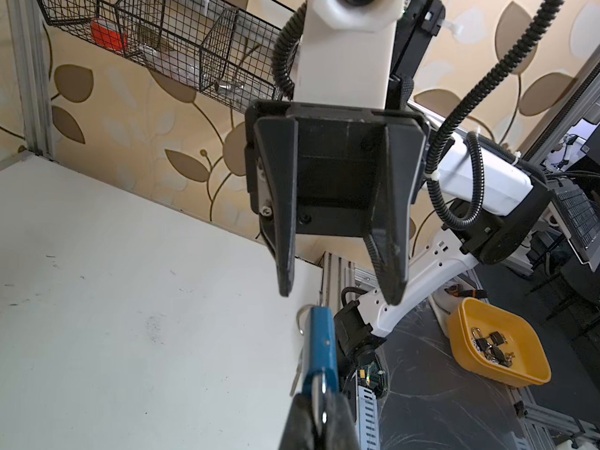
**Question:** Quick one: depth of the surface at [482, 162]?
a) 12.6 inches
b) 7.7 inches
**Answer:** a)

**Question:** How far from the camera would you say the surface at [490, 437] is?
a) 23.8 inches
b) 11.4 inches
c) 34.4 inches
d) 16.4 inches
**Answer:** a)

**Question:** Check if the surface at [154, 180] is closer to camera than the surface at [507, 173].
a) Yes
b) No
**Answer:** b)

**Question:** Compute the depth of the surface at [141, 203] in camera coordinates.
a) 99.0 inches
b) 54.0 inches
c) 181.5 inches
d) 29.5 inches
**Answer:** d)

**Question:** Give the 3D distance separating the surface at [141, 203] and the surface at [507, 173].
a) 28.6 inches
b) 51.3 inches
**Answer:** a)

